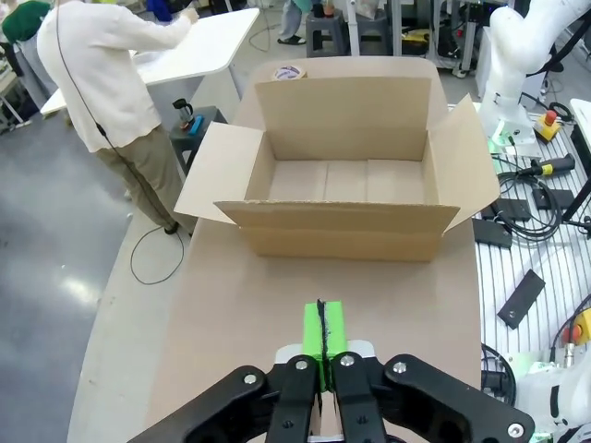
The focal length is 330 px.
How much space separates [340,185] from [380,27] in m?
2.11

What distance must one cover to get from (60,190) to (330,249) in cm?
263.8

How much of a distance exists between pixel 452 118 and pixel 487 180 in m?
0.18

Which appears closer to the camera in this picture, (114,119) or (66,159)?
(114,119)

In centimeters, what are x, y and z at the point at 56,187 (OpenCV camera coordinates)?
(-199.9, -32.2, 231.5)

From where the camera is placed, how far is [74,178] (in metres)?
2.32

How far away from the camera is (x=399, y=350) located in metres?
0.52

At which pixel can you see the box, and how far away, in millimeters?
(346, 180), 724 millimeters

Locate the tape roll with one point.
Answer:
(291, 73)

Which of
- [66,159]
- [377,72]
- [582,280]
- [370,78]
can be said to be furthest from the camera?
[66,159]

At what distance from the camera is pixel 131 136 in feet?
3.63

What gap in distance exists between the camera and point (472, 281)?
55.8cm

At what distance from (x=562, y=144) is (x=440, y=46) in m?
1.78

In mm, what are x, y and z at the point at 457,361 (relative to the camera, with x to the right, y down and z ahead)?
(278, 231, 493)

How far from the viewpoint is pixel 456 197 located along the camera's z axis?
0.51 meters

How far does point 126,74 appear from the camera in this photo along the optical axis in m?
0.97

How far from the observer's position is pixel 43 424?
4.268ft

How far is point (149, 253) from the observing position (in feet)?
5.91

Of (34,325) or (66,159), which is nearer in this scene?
(34,325)
